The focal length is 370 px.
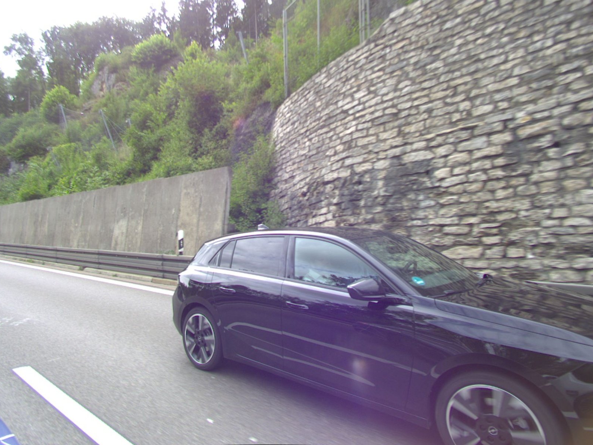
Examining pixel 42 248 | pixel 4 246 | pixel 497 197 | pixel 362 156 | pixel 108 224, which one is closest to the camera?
pixel 497 197

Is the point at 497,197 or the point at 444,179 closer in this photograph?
the point at 497,197

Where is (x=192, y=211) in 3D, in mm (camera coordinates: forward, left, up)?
(10154, 2927, 306)

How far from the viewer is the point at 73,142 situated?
34482mm

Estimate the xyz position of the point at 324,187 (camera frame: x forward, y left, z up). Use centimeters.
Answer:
(802, -59, 73)

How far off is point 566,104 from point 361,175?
319cm

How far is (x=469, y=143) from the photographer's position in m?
6.22

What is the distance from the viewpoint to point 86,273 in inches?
490

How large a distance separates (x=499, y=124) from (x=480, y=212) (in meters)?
1.39

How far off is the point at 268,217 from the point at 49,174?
26664 mm

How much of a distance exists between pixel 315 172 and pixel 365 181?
5.13 feet

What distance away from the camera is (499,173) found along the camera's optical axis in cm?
585

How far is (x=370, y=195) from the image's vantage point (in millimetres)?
7066

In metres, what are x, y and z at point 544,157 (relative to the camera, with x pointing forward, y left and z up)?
(5.59, -3.54, 0.90)

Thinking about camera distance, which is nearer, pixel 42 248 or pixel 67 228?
pixel 67 228

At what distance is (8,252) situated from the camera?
61.8 feet

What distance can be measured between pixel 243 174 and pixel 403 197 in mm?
5712

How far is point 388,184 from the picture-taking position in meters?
6.83

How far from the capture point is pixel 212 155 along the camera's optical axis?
48.9 feet

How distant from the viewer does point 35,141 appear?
124 ft

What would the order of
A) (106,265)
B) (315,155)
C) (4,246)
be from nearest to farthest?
(315,155) → (106,265) → (4,246)

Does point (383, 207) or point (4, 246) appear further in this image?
point (4, 246)

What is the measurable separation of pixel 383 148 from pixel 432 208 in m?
1.51
